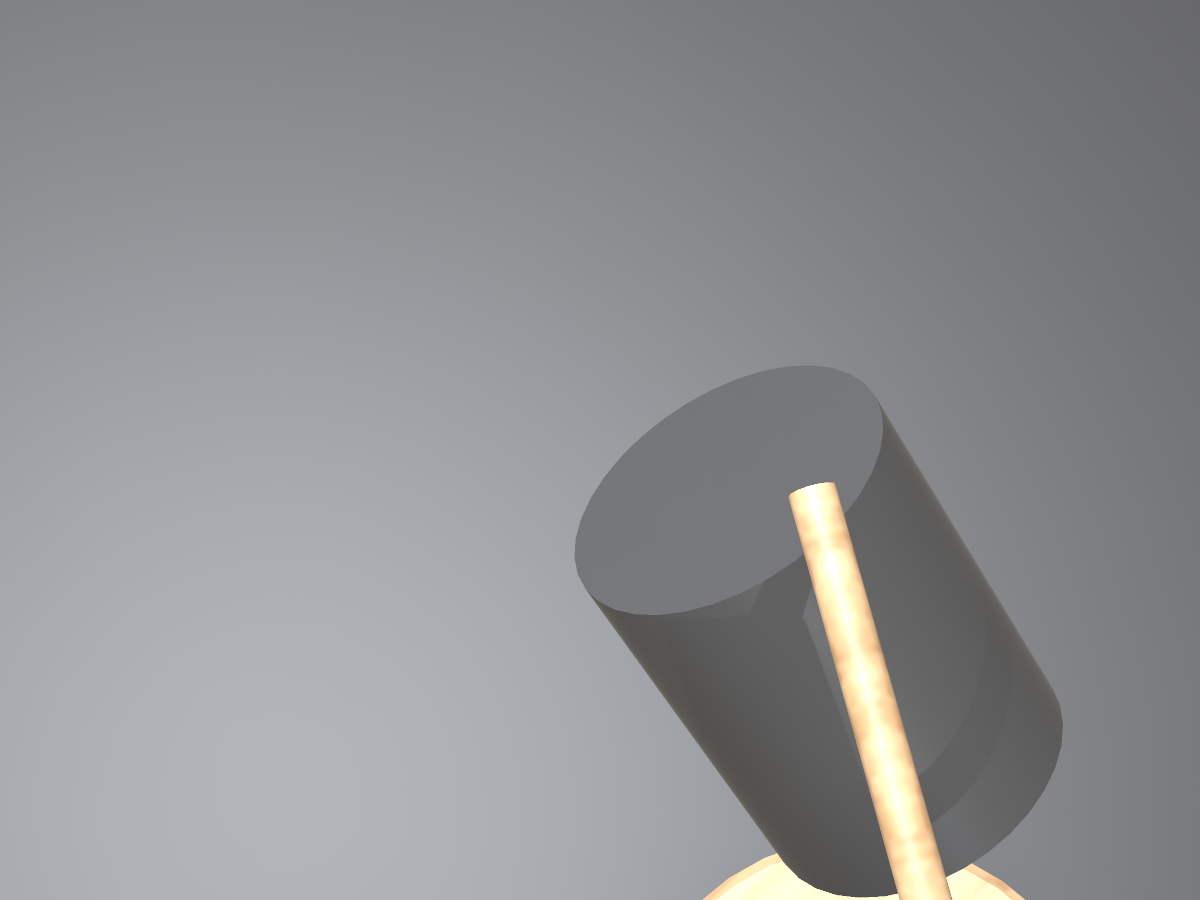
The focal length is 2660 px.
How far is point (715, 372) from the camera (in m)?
0.80
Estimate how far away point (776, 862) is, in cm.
74.3
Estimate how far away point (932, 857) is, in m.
0.52
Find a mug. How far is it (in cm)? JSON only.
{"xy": [761, 642], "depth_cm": 55.4}
